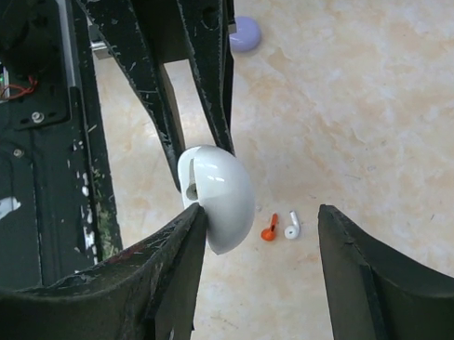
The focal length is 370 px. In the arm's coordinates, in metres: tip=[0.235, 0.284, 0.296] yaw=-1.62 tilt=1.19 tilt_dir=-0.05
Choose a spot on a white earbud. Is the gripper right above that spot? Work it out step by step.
White earbud: pixel (215, 181)
Spot straight below the gripper: (262, 256)
Offset right in the image ~ -0.022 m
Offset up in the image ~ 0.012 m
Image right, in the arm's axes = (cos(yaw), sin(yaw)) = (cos(-1.62), sin(-1.62)) = (-0.049, -0.999)
Image up, in the arm's axes = (-sin(yaw), cos(yaw)) = (0.999, -0.049)
Move = offset right * image right + offset up * image up = -0.022 * (-0.049, -0.999) + 0.012 * (0.999, -0.049) = (0.013, 0.021) m
New position = tip + move = (0.235, 0.284) + (0.013, 0.021) = (0.248, 0.305) m
Length of the move = sqrt(0.013**2 + 0.021**2) = 0.025 m
Lined up (within 0.02 m)? 0.025 >= 0.02, so no
